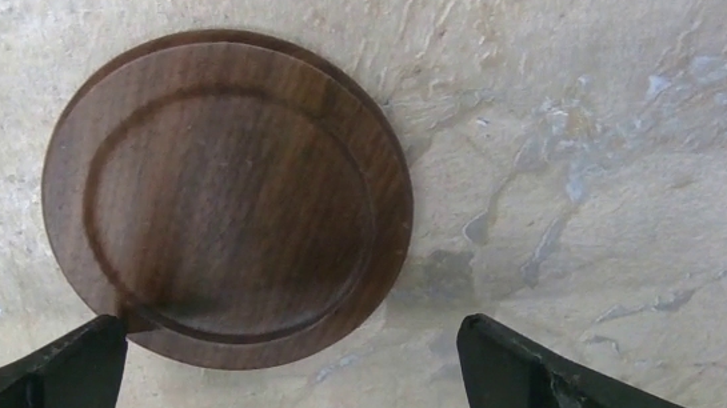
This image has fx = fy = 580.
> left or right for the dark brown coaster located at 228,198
Left.
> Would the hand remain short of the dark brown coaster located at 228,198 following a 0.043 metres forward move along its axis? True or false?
False.
